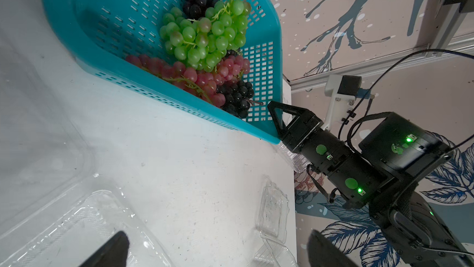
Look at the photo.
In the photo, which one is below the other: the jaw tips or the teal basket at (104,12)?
the jaw tips
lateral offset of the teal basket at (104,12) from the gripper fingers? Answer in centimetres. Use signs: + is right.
-13.3
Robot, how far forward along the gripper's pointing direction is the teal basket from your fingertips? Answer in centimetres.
19.3
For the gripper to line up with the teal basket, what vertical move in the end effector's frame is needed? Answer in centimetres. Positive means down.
-11.2
